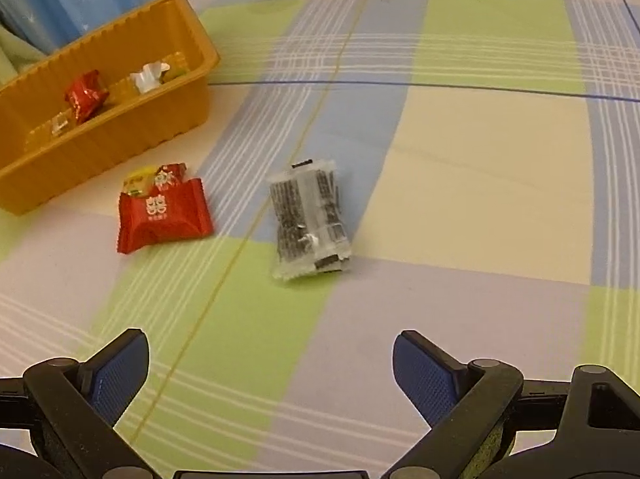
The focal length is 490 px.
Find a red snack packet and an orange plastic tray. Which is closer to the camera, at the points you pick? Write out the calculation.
Red snack packet: pixel (164, 206), depth ≈ 33.5 cm
Orange plastic tray: pixel (4, 171), depth ≈ 37.0 cm
Depths: 33.5 < 37.0
Answer: red snack packet
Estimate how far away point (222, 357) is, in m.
0.27
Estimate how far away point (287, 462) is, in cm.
22.2
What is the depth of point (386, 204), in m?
0.31
